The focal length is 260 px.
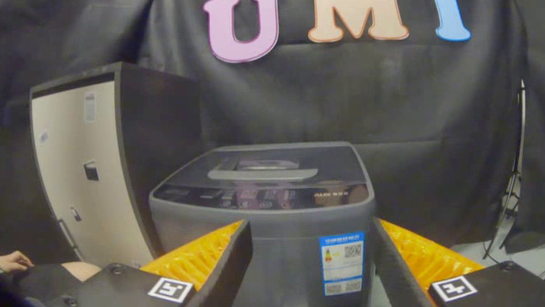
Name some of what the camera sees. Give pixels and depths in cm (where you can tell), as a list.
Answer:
- taller cabinet [86, 169]
- floor [535, 259]
- washer [281, 255]: 31.8 cm

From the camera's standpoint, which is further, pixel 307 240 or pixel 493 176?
pixel 493 176

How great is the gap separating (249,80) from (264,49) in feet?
0.427

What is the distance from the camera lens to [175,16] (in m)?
0.801

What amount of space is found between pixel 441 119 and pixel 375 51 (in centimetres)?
33.6

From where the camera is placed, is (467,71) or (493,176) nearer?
(467,71)

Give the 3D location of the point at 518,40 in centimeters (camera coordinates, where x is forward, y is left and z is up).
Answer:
(56.2, -97.6, 50.1)

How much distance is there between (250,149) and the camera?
0.663 m

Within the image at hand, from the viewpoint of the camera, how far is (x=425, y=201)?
2.569 ft

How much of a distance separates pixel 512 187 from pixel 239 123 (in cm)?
118.9

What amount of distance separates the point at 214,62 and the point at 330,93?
42.6 cm

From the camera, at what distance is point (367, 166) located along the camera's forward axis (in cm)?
78.4

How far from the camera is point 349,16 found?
64.9cm

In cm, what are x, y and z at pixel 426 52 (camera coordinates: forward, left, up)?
(64.9, -48.8, 36.5)

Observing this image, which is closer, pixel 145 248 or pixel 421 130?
pixel 145 248

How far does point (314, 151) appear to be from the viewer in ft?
1.954

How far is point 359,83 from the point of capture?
72.2 centimetres

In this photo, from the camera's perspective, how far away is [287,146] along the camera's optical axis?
0.669m
